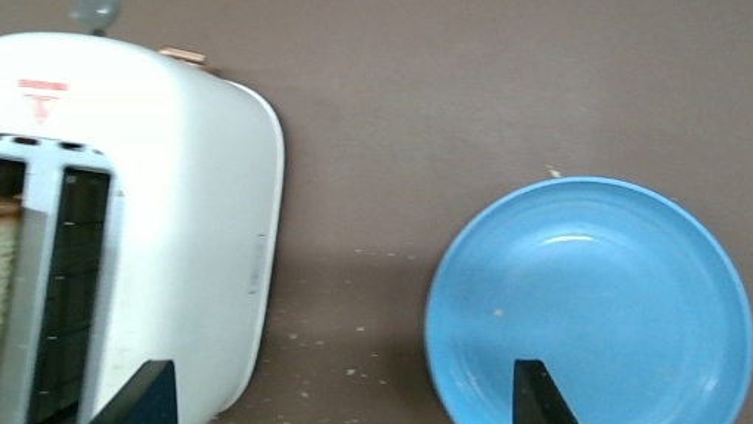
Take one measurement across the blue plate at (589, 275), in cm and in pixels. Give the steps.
Physical size ~ 19.9 cm
Edge pixels: (425, 332), (751, 322)
Size in the image = sqrt((751 - 425)**2 + (332 - 322)**2) = 326 px
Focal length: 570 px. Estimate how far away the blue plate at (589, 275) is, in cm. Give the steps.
Distance = focal length * physical size / size in the image = 570 * 19.9 / 326 = 34.8 cm
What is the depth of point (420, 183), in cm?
39.5
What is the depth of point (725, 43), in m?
0.379
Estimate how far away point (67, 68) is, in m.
0.252
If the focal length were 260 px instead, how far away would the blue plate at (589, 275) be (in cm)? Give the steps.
Distance = focal length * physical size / size in the image = 260 * 19.9 / 326 = 15.9 cm
